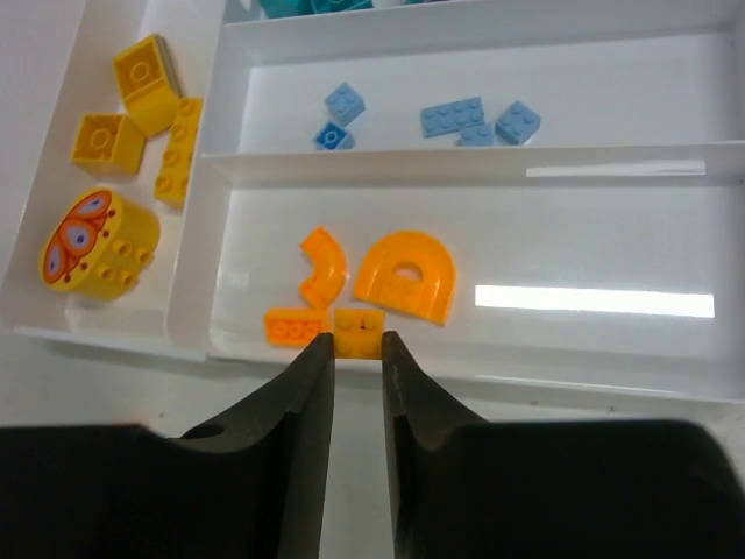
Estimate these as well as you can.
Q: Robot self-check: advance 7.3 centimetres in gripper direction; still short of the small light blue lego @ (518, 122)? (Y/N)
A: Y
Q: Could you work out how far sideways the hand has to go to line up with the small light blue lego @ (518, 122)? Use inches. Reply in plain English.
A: The TCP must translate sideways to align with the small light blue lego @ (518, 122), by 3.0 inches to the right.
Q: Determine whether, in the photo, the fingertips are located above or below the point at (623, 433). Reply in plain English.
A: In the photo, the fingertips are above the point at (623, 433).
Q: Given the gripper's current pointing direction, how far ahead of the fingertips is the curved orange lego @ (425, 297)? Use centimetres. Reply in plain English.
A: The fingertips would come level with the curved orange lego @ (425, 297) after a forward move of 5.5 centimetres.
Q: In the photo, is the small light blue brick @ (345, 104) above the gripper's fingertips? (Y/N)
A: Y.
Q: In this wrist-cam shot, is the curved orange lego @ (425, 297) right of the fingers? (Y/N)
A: Y
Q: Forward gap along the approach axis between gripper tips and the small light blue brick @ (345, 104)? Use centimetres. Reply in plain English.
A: Measured along the approach axis, the fingertips are short of the small light blue brick @ (345, 104) by 15.5 centimetres.
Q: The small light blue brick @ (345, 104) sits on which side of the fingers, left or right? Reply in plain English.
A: With respect to the fingers, the small light blue brick @ (345, 104) is located on the left.
